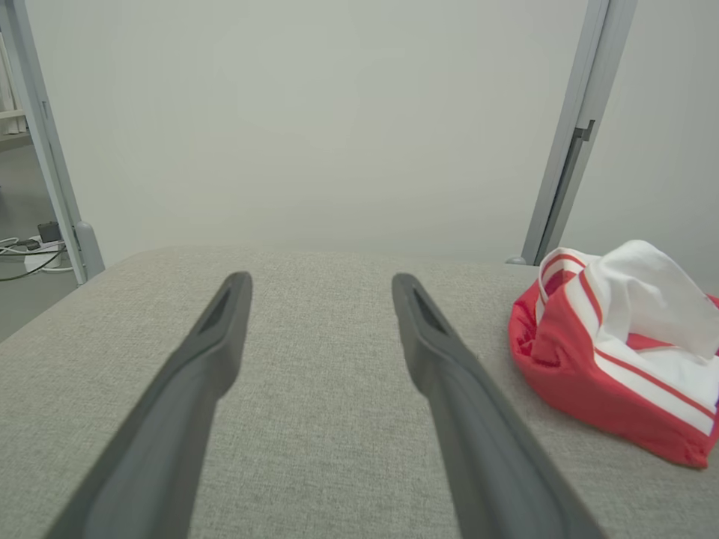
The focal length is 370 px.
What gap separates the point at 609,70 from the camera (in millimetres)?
585

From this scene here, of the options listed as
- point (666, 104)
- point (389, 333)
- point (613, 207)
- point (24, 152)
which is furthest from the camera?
point (24, 152)

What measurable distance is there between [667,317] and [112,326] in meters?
0.410

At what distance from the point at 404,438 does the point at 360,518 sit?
2.06 inches

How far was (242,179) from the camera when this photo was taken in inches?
28.13

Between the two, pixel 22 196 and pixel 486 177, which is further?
pixel 22 196

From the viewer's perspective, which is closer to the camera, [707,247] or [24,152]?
[707,247]

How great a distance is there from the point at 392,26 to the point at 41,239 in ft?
4.345

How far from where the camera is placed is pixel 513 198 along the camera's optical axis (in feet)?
2.265

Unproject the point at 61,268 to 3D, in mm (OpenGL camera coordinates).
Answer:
(-922, 2, -1058)

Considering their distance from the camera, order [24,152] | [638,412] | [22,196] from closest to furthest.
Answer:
1. [638,412]
2. [22,196]
3. [24,152]

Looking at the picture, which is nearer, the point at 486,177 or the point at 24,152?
the point at 486,177

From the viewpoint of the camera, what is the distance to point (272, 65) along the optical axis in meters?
0.613

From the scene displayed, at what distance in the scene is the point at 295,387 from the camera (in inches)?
9.90

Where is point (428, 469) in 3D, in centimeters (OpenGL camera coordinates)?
(3.8, -11.1, -20.8)

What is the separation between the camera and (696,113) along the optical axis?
59.7cm

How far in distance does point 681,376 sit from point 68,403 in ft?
1.263

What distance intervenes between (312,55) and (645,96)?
21.31 inches

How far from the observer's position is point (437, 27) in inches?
22.44

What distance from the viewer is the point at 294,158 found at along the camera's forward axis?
2.253ft

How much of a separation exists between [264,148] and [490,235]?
18.26 inches

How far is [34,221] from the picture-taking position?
52.97 inches

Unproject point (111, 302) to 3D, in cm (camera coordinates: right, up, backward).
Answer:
(-24.3, -3.3, -34.3)
